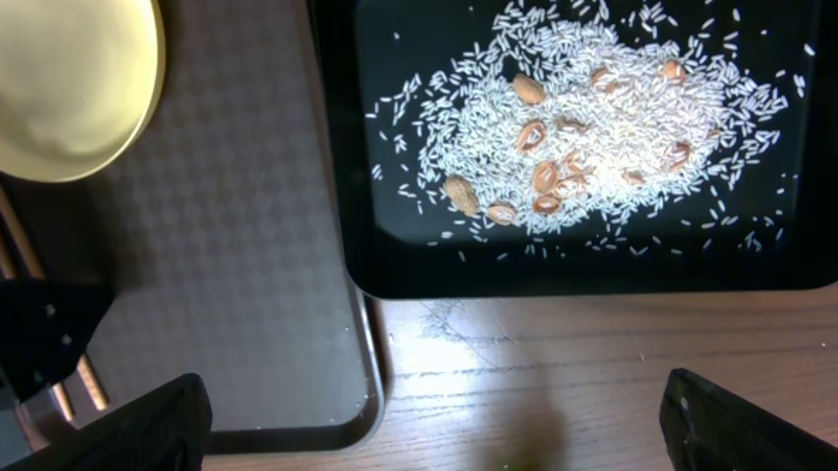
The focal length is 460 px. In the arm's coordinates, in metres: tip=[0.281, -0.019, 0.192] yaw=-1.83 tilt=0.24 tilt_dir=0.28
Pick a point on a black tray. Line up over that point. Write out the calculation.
Black tray: pixel (831, 125)
Spot straight below the gripper: (468, 228)
Gap right in the picture: about 0.192 m
Gap up in the picture: about 0.064 m
Picture right, in the arm's axes = (cos(yaw), sin(yaw)) = (cos(-1.83), sin(-1.83)) = (-0.256, -0.967)
Picture up, in the arm's axes = (-sin(yaw), cos(yaw)) = (0.967, -0.256)
Move = gap right * picture right + gap up * picture up = 0.192 * (-0.256, -0.967) + 0.064 * (0.967, -0.256) = (0.013, -0.202) m
Goal = tip + move = (0.281, -0.019) + (0.013, -0.202) = (0.294, -0.221) m
Distance to move = sqrt(0.013^2 + (-0.202)^2) = 0.202 m
Lined up before moving (within 0.02 m)? 0.202 >= 0.02, so no
